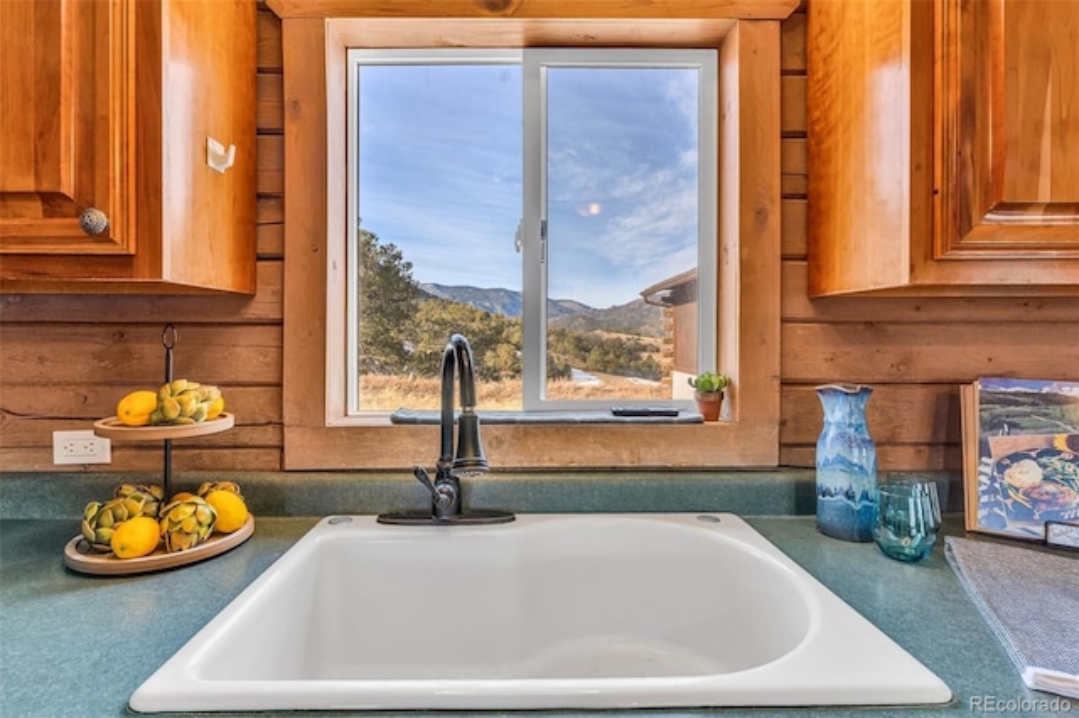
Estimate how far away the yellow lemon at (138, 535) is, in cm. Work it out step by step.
Edge pixels: (110, 538), (161, 537)
Real size: about 8.3 cm
Apparent size = sqrt((161 - 110)^2 + (538 - 537)^2) = 51 px
Focal length: about 530 px
Depth = focal length * real size / apparent size = 530 * 8.3 / 51 = 86.3 cm
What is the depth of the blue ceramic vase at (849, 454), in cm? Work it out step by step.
Edge pixels: (846, 385), (845, 540)
Real size: about 29.8 cm
Apparent size = sqrt((846 - 845)^2 + (540 - 385)^2) = 155 px
Depth = focal length * real size / apparent size = 530 * 29.8 / 155 = 101.9 cm
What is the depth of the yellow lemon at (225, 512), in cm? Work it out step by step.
Edge pixels: (217, 489), (230, 533)
Real size: about 8.5 cm
Apparent size = sqrt((230 - 217)^2 + (533 - 489)^2) = 46 px
Depth = focal length * real size / apparent size = 530 * 8.5 / 46 = 97.9 cm
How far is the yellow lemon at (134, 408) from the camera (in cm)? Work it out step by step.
Edge pixels: (116, 407), (156, 407)
Real size: about 7.2 cm
Apparent size = 156 - 116 = 40 px
Depth = focal length * real size / apparent size = 530 * 7.2 / 40 = 95.4 cm
